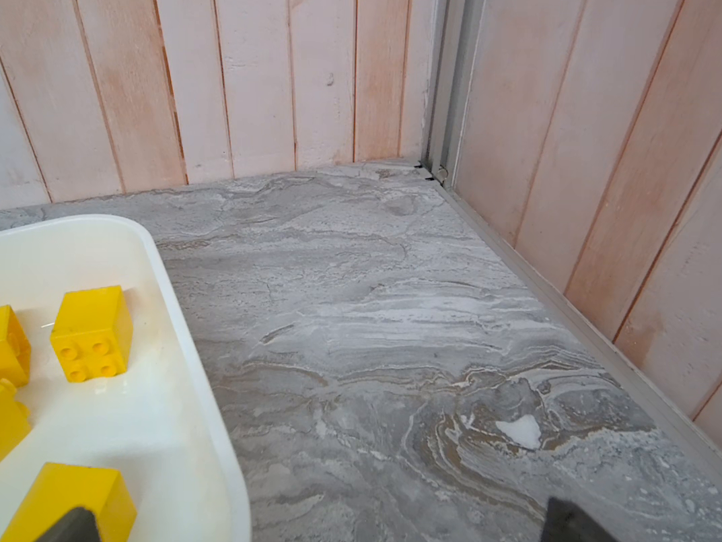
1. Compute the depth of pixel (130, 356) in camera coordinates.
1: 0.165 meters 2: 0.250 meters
2
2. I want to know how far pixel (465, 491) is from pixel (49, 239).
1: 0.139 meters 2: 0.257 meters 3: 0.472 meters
2
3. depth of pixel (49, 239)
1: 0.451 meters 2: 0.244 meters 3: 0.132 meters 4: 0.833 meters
2
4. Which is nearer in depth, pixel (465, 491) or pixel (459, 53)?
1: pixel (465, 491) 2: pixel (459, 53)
1
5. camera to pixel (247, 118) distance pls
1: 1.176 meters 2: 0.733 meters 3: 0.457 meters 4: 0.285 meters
3
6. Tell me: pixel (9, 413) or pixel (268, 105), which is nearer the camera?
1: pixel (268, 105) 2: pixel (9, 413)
2
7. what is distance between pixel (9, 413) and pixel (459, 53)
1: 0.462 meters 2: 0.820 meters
1
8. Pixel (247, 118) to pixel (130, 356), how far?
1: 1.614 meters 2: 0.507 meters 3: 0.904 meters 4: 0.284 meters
4
